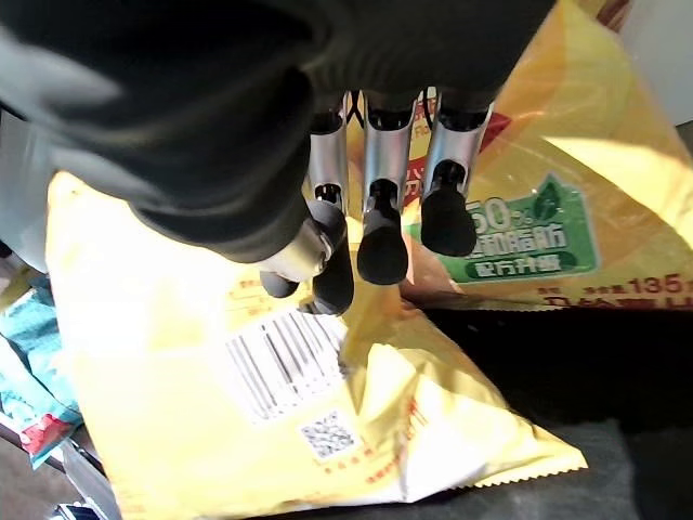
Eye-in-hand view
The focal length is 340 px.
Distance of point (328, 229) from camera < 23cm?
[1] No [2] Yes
[2]
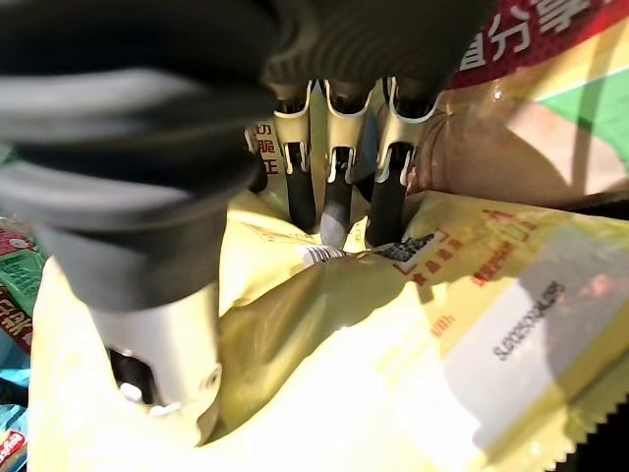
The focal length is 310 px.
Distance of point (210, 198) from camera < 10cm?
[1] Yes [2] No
[1]
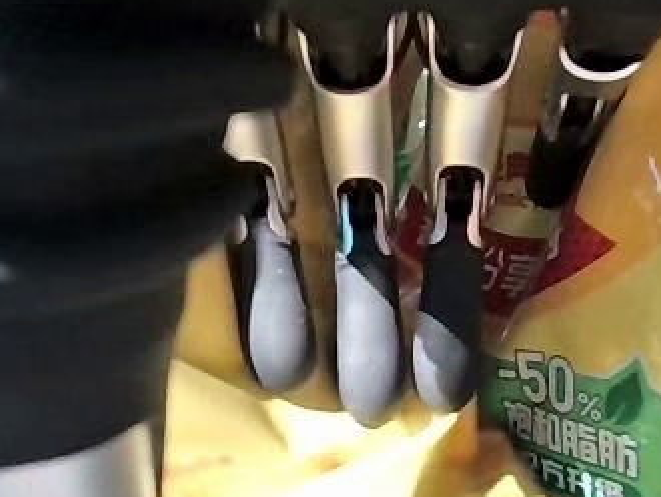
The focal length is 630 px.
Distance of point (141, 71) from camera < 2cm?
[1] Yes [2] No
[2]
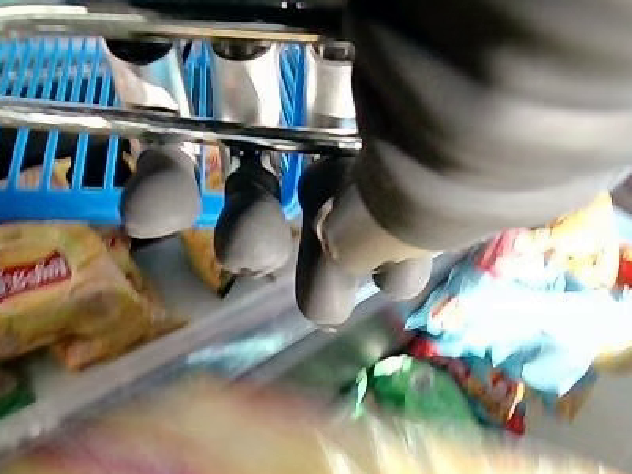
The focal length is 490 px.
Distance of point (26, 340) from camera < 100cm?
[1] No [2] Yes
[2]
